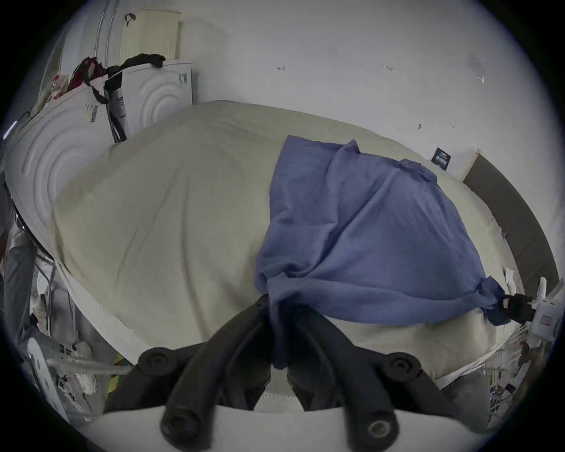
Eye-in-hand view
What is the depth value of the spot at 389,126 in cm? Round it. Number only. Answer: 82
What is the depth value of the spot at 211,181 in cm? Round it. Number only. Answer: 27
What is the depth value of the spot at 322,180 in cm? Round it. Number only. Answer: 30
